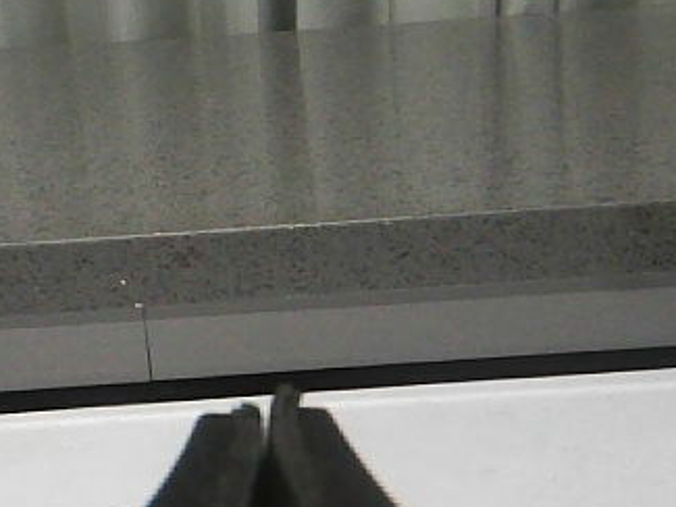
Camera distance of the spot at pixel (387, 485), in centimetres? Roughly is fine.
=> roughly 47 centimetres
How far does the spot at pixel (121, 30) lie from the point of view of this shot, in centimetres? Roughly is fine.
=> roughly 111 centimetres
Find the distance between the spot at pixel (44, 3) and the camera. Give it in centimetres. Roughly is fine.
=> roughly 112 centimetres
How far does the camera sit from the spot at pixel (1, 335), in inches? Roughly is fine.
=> roughly 21 inches
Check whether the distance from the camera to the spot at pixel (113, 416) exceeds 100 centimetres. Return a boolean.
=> false
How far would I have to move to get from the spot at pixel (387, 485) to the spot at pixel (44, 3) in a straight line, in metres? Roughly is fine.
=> roughly 0.84 metres
